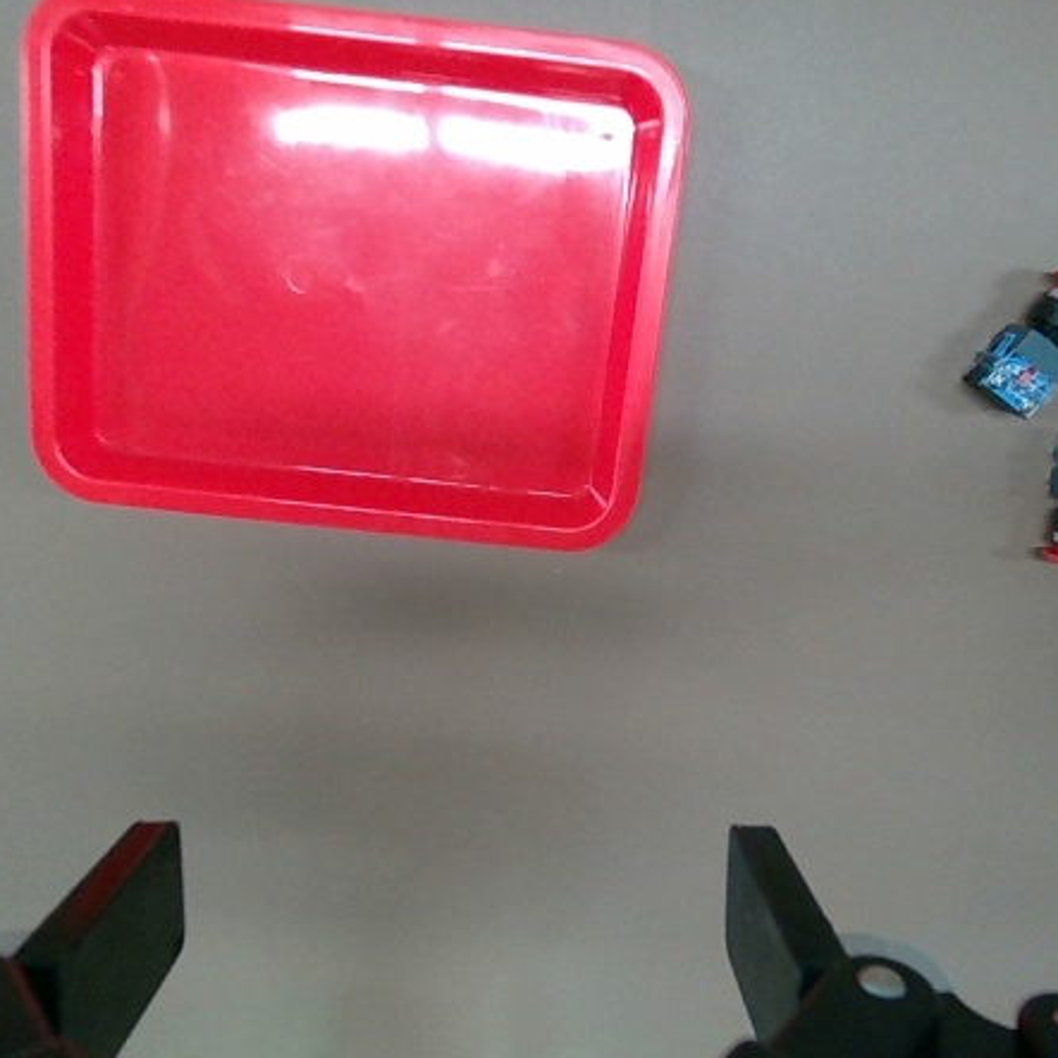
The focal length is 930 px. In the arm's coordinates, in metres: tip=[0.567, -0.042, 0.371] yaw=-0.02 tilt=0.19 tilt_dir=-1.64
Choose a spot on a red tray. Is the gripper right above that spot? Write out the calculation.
Red tray: pixel (342, 20)
Spot straight below the gripper: (502, 424)
Offset right in the picture ≈ -0.073 m
Offset up in the picture ≈ 0.207 m
Picture right, in the arm's axes = (cos(yaw), sin(yaw)) = (cos(-0.02), sin(-0.02)) = (1.000, -0.020)
Picture up, in the arm's axes = (-sin(yaw), cos(yaw)) = (0.020, 1.000)
Move = offset right × picture right + offset up × picture up = -0.073 × (1.000, -0.020) + 0.207 × (0.020, 1.000) = (-0.069, 0.208) m
New position = tip + move = (0.567, -0.042) + (-0.069, 0.208) = (0.498, 0.166) m
Distance to move = √((-0.069)² + 0.208²) = 0.219 m
Lined up (within 0.02 m)? 0.219 ≥ 0.02, so no
